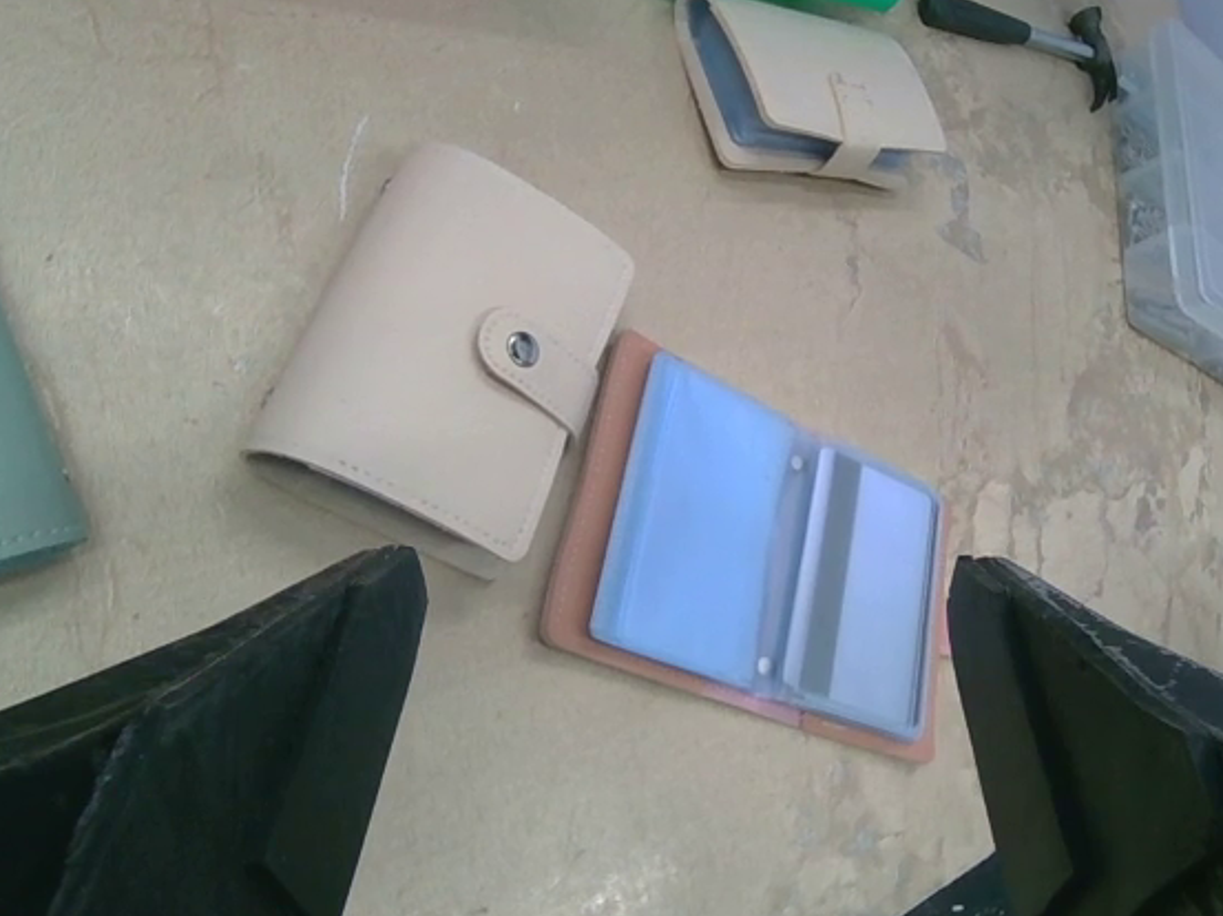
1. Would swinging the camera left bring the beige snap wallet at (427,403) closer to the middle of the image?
Yes
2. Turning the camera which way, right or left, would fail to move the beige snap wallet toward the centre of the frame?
Right
